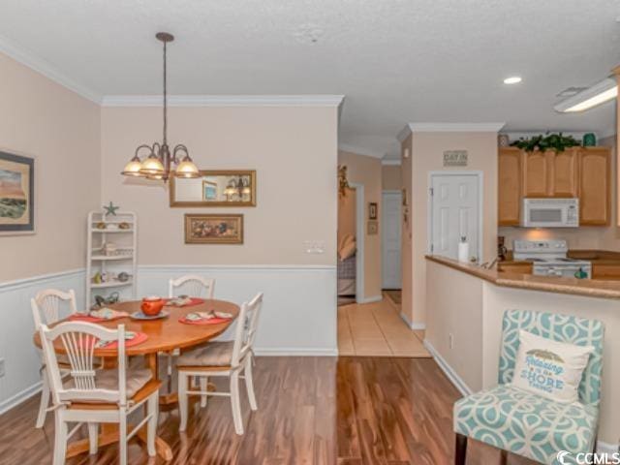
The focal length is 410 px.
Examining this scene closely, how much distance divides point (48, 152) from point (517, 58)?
3.95m

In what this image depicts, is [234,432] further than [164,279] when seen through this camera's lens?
No

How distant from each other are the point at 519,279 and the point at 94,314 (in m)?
2.78

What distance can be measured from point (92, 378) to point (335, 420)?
1606 mm

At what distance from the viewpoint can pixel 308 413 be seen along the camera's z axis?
296 cm

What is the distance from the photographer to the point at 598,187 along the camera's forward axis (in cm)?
537

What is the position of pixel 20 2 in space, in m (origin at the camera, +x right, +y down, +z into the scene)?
(-1.75, -1.39, 2.46)

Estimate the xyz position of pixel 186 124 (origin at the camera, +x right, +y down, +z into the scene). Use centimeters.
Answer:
(-130, -114, 429)

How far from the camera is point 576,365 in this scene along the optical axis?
2053mm

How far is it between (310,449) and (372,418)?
0.60 metres

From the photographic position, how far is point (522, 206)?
17.6 feet

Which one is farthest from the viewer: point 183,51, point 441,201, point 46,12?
point 441,201

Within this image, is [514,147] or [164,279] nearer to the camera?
[164,279]

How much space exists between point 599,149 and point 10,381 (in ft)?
22.4

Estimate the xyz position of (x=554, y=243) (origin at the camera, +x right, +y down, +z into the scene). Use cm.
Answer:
(330, 15, 548)

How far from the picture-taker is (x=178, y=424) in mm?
2797

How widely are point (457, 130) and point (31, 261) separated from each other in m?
4.87

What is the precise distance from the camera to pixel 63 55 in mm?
3230

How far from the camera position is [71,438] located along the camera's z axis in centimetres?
264

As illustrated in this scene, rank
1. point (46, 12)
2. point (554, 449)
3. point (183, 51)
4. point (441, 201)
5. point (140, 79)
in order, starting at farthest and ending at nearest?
point (441, 201), point (140, 79), point (183, 51), point (46, 12), point (554, 449)

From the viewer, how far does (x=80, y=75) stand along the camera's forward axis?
142 inches

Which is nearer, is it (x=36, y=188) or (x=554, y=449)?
(x=554, y=449)

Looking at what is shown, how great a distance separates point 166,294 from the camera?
14.1ft
